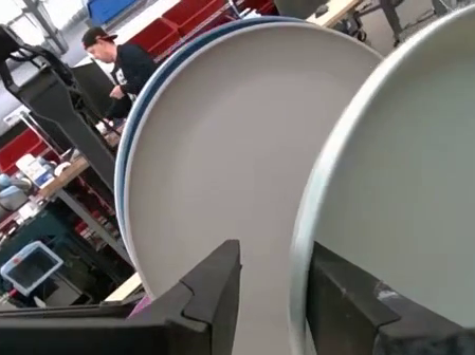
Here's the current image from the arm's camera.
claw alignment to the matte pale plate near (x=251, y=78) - Left by 0.00 m and up by 0.05 m.
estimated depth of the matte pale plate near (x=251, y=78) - 0.24 m.
